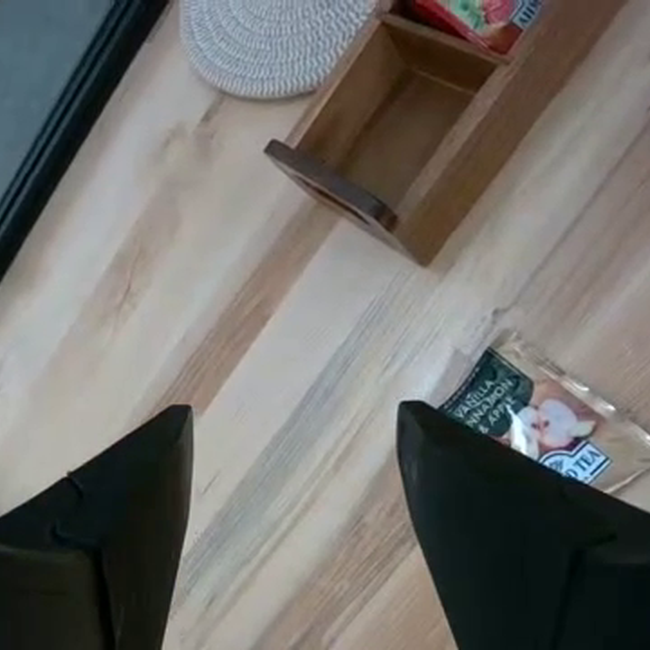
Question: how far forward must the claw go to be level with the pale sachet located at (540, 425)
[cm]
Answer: Around 11.6 cm

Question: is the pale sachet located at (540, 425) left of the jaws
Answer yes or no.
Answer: No

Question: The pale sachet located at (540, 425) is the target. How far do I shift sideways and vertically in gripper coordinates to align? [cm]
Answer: 11.1 cm to the right, 6.3 cm down

